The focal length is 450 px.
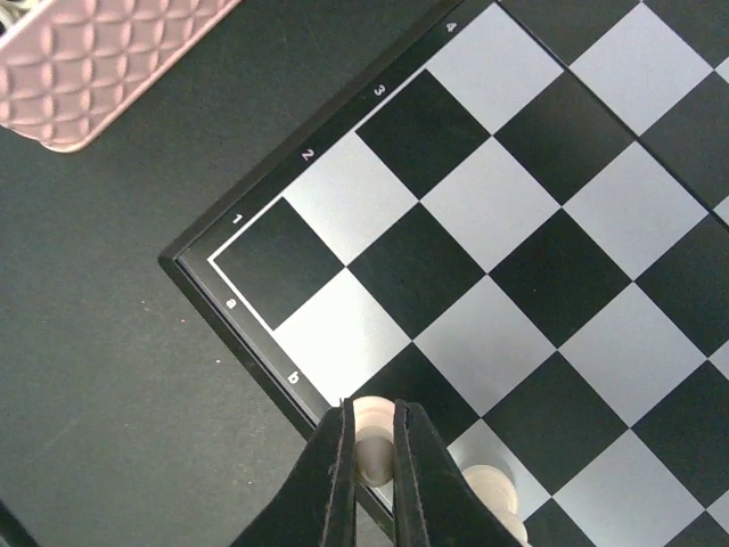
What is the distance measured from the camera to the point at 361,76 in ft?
0.486

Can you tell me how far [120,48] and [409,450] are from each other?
6.14 inches

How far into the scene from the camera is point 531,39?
144mm

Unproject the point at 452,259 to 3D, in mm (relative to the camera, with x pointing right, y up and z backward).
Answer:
(29, 5, -141)

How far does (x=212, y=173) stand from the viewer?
165 mm

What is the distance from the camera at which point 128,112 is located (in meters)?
0.170

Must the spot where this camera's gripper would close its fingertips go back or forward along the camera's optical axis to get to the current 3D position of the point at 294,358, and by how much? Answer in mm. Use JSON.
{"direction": "forward", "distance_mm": 48}

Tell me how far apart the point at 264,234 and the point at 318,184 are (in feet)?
0.079

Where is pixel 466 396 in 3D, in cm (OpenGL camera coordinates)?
(3.3, -3.8, -13.8)

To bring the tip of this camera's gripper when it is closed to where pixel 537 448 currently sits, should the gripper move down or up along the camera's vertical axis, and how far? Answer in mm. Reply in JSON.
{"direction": "down", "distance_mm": 20}

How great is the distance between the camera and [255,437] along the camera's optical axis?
15.9cm

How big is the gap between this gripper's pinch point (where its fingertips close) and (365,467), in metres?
0.008

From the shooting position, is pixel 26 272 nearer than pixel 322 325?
No

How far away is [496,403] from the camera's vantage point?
0.451 ft

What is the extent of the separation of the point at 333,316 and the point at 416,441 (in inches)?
2.91

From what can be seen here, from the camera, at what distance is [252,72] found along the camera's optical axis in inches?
6.55

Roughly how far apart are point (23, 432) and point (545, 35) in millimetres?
232

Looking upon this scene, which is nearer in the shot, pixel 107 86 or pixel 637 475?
pixel 637 475

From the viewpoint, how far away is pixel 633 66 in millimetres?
141

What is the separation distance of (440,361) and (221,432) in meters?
0.083

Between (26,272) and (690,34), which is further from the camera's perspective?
(26,272)

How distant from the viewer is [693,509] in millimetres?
132

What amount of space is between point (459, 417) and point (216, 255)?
0.094 metres

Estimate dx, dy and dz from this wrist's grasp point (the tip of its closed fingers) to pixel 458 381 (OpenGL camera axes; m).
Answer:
(0.028, 0.000, -0.043)

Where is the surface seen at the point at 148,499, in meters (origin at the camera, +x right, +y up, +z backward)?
(-0.077, -0.082, -0.161)
